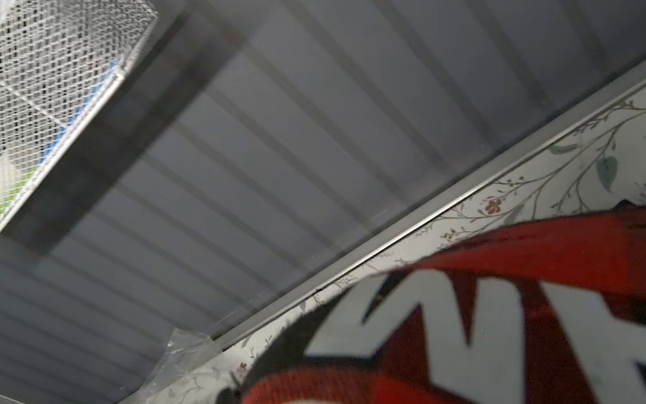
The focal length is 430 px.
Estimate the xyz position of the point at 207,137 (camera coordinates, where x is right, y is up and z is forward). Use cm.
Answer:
(-12.8, 6.6, 45.2)

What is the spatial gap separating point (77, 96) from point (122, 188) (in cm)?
23.3

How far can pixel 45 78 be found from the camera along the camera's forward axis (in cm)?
25.9

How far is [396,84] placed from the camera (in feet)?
1.438

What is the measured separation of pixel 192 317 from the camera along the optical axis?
25.76 inches

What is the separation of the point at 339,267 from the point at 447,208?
0.492 feet

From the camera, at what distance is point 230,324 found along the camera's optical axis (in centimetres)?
66.9

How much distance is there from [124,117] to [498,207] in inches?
15.34

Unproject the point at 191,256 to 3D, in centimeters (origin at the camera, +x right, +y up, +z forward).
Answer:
(-17.9, -6.7, 56.6)

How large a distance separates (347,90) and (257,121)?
0.319 ft

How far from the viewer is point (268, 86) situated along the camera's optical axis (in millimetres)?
422

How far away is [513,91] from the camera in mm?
460

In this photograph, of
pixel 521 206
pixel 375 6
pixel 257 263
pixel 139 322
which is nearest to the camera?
pixel 375 6

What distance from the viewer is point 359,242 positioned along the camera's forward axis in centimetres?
57.7

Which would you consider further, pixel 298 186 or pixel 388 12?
pixel 298 186

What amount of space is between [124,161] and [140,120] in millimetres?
59

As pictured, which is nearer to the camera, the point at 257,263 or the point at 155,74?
the point at 155,74

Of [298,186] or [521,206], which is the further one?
[298,186]

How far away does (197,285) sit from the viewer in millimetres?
606

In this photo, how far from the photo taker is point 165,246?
55.0 centimetres

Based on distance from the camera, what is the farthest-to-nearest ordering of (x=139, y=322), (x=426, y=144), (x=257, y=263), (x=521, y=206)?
(x=139, y=322) > (x=257, y=263) > (x=426, y=144) > (x=521, y=206)

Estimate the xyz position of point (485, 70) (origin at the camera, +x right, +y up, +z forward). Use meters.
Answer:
(0.155, 0.122, 0.442)

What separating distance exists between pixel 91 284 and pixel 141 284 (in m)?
0.072
